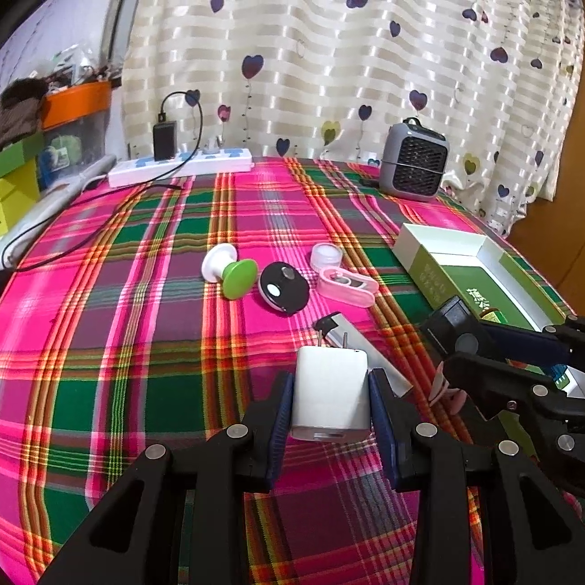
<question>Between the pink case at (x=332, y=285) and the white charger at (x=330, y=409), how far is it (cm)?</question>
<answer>12.3 cm</answer>
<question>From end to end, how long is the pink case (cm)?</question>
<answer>4.5 cm</answer>
